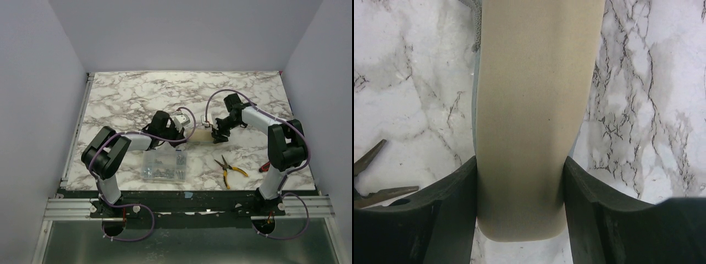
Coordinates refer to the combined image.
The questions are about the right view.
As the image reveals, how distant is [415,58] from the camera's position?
15.7cm

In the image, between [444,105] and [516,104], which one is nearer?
[516,104]

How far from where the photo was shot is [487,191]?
0.121 meters

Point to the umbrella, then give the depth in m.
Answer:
(521, 110), 0.112 m

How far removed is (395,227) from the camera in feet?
0.170

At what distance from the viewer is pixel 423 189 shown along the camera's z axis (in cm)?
9.1

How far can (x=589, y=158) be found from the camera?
0.593 feet

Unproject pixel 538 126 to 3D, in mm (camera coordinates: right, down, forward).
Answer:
(3, -4, 114)

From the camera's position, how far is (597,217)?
2.61 inches

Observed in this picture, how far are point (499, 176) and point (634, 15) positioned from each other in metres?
0.152

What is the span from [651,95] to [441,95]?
0.165 metres

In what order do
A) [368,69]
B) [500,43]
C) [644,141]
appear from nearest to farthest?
[500,43] → [368,69] → [644,141]

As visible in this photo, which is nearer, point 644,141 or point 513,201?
point 513,201

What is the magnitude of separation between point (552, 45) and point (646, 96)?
0.347ft

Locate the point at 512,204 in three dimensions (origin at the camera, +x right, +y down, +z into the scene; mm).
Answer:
(-11, 41, 124)

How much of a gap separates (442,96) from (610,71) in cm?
13.0

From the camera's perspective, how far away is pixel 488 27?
10.7 cm

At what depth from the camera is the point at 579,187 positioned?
0.092 metres
